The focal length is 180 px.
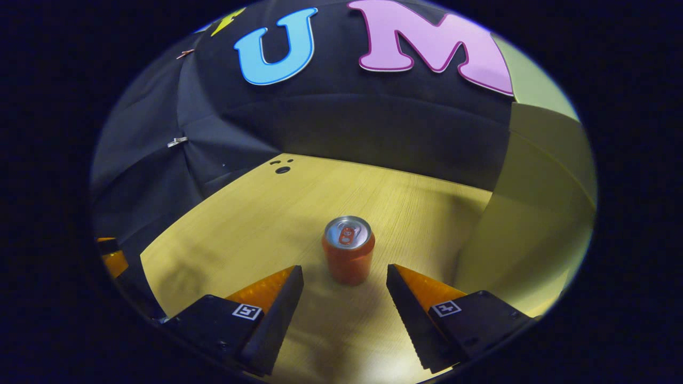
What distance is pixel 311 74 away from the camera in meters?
0.325

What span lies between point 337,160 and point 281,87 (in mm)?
348

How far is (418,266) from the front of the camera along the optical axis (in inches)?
9.35

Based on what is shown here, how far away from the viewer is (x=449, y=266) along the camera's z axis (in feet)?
0.743

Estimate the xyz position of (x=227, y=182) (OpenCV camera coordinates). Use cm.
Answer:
(-56.3, -8.4, 70.9)

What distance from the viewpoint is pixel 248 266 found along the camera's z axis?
0.838ft

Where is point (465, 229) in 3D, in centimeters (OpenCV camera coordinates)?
(26.0, 7.8, 28.9)

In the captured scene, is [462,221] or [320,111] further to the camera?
[320,111]

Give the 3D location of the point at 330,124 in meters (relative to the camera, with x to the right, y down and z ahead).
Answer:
(-0.034, -0.243, 0.462)

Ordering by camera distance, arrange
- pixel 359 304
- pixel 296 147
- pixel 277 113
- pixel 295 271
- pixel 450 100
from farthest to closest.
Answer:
pixel 296 147
pixel 277 113
pixel 450 100
pixel 359 304
pixel 295 271

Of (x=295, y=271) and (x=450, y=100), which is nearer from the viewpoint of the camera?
(x=295, y=271)

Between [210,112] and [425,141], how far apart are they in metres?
0.829

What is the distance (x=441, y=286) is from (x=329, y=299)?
0.570 feet

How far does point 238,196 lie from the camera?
1.526 ft

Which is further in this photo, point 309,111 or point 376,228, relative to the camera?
point 309,111

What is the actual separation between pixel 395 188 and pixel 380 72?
1.079 ft

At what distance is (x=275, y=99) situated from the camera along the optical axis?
42.5cm

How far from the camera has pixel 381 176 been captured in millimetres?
493

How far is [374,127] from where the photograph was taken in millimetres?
416

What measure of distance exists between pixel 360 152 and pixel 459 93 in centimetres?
35.5

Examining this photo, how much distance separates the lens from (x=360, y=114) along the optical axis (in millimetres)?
397

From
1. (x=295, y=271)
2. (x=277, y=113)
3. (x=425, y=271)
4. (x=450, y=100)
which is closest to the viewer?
(x=295, y=271)

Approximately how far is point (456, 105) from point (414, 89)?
0.100m
